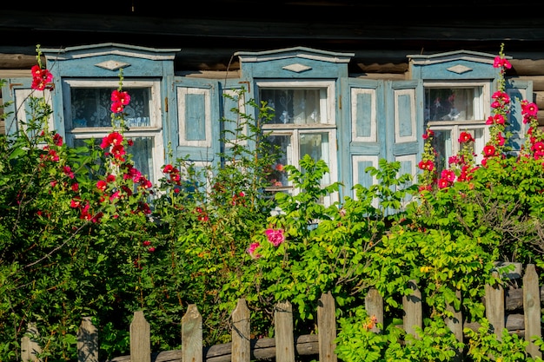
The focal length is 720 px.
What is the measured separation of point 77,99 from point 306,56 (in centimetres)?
208

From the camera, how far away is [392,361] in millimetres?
3717

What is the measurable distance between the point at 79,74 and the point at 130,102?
1.81 ft

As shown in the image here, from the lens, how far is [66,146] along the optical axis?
538cm

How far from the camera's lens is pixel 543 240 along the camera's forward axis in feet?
15.3

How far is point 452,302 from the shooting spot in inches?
164

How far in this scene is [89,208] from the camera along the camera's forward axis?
465cm

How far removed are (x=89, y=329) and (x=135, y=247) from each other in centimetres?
84

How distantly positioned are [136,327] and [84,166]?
244cm

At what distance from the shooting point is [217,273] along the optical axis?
4.18 metres

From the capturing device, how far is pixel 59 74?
5.89m

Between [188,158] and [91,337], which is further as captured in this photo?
[188,158]

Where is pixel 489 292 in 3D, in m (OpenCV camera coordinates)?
(1.27, 0.65, 4.21)

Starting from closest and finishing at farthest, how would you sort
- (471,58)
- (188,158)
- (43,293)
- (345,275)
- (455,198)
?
(43,293), (345,275), (455,198), (188,158), (471,58)

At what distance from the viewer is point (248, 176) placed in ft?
16.3

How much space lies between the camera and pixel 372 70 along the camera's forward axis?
23.2ft

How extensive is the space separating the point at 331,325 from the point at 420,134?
3.60 metres

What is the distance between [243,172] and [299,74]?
1.41m

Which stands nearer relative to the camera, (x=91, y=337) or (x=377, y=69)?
(x=91, y=337)

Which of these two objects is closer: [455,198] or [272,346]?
[272,346]

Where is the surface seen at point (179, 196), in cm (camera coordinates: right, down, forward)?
(-68, 12, 535)

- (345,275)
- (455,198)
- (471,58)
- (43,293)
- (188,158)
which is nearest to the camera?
(43,293)

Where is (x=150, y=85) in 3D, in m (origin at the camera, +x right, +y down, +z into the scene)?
(-1.05, -0.82, 6.24)
